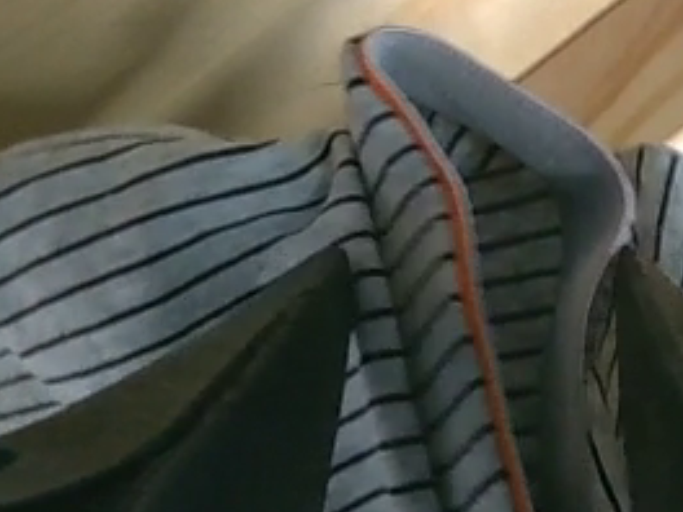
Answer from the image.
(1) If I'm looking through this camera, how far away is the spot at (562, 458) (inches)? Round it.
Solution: Estimated at 5 inches.
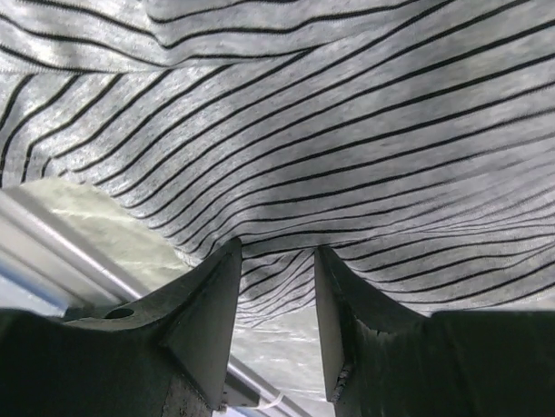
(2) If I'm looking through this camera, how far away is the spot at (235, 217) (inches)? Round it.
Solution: Estimated at 6 inches.
